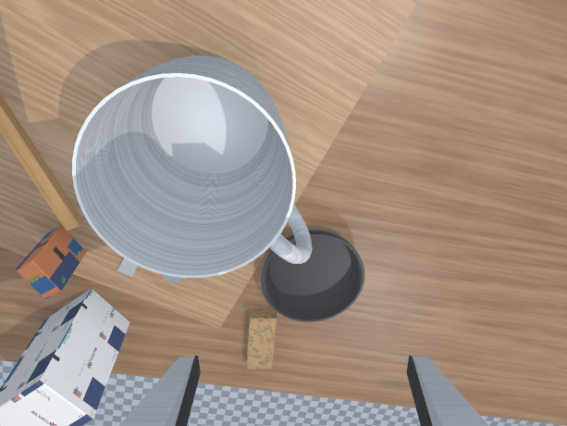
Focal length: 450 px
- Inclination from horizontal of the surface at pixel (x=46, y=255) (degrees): 90
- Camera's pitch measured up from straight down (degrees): 26
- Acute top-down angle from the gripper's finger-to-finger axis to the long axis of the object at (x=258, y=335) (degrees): 84
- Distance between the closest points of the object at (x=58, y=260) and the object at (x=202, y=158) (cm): 9
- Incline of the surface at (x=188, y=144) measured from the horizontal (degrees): 0
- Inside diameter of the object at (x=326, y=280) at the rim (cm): 8
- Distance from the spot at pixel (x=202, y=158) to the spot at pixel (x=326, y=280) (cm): 14
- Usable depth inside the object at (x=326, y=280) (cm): 2
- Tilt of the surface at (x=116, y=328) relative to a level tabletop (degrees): 90
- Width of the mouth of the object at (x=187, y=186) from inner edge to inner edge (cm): 10
